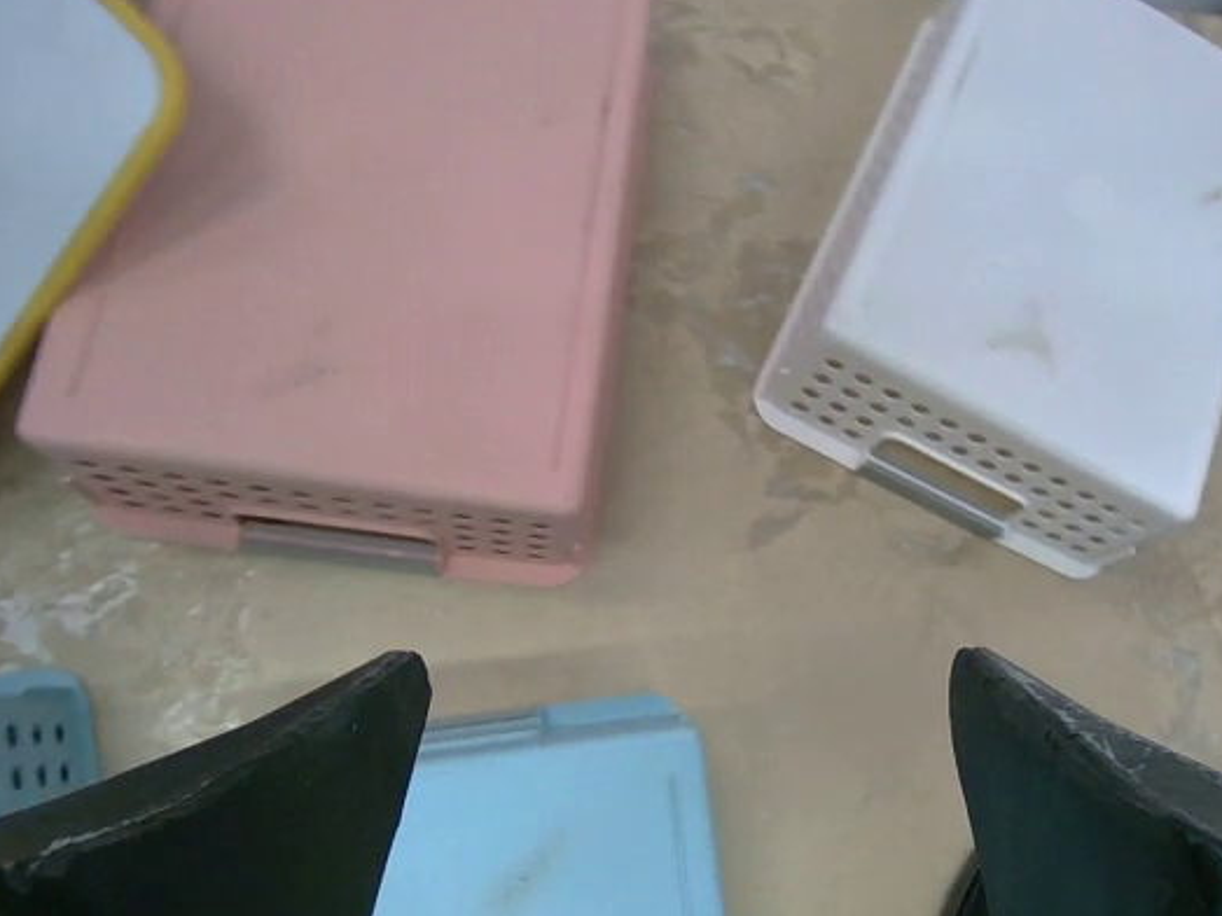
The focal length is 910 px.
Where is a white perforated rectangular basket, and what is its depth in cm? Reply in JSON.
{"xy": [1008, 344], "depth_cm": 40.1}
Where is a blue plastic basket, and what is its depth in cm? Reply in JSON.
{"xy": [36, 737], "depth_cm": 32.1}
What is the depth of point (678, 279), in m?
0.465
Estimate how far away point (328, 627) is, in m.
0.387
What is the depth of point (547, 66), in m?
0.380
